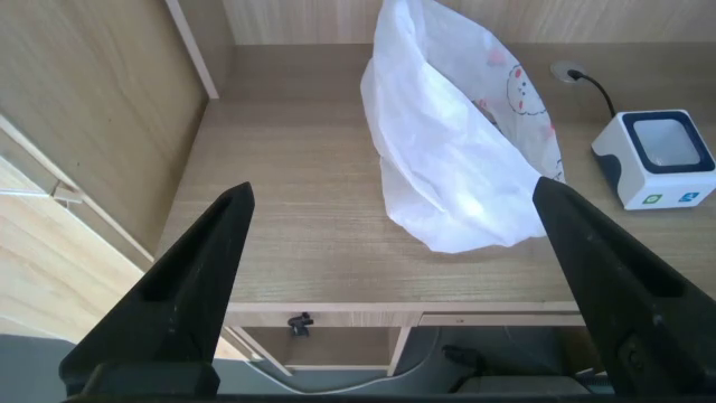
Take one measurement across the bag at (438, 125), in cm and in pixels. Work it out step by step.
Actual size: about 22.0 cm
Edge pixels: (372, 139), (543, 103)
Size in the image = sqrt((543 - 372)^2 + (139 - 103)^2) = 175 px
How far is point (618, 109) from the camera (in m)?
0.551
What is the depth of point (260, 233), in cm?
43.9
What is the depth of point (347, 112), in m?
0.548
